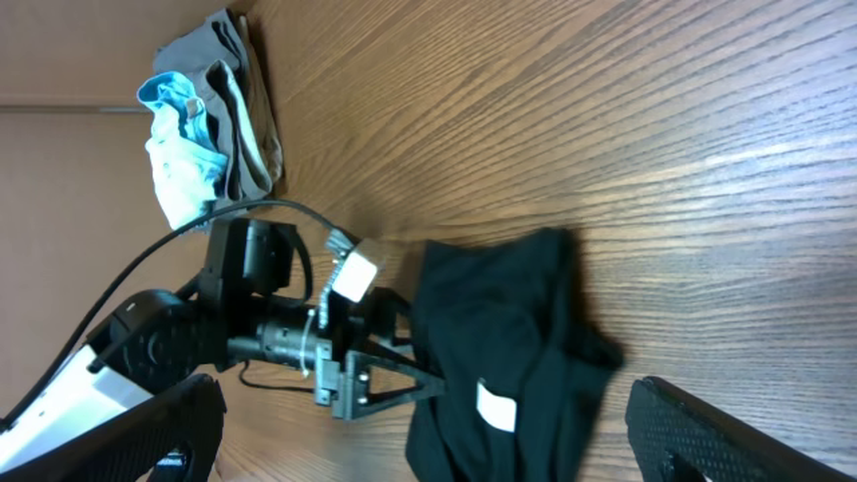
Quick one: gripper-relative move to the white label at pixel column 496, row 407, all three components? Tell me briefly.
Move 56 mm right, 195 mm down and 188 mm forward.
